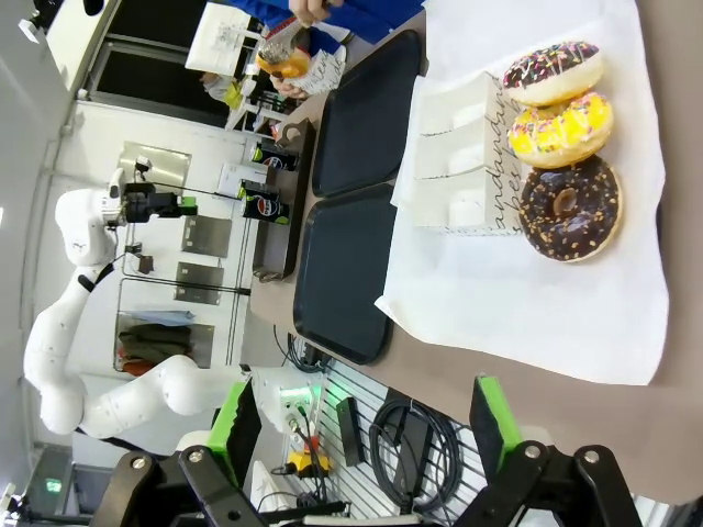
Euclidean the spot at (448, 494)–the donuts at (566, 129) (m) = 0.53
the spot at (230, 286) ↔ the spot at (420, 372) distance (m) = 3.50
the donuts at (566, 129) depth value (m) = 0.25
farther object (the spot at (448, 494) | the spot at (230, 286)) = spot at (230, 286)
the spot at (420, 372) distance to camera (m) = 0.46
